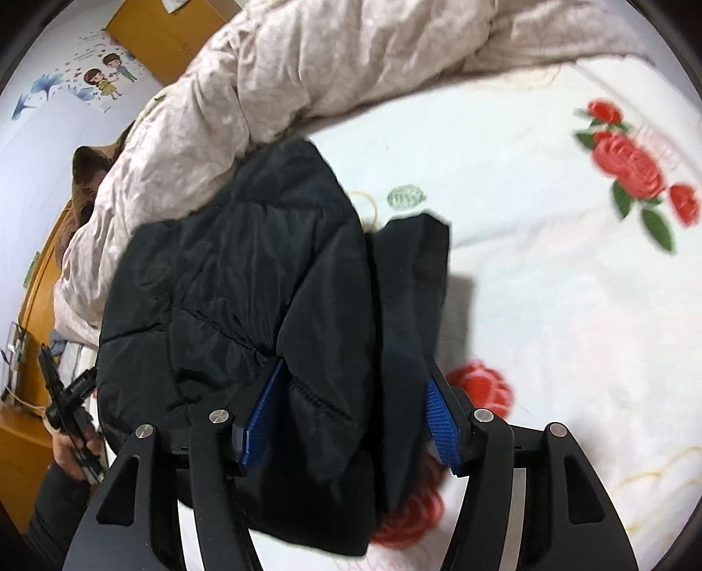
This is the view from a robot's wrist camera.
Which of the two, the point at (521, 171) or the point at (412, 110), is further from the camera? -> The point at (412, 110)
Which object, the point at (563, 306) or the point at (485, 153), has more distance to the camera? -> The point at (485, 153)
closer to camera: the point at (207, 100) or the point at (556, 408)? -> The point at (556, 408)
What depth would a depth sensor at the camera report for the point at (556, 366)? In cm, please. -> Roughly 12.6cm
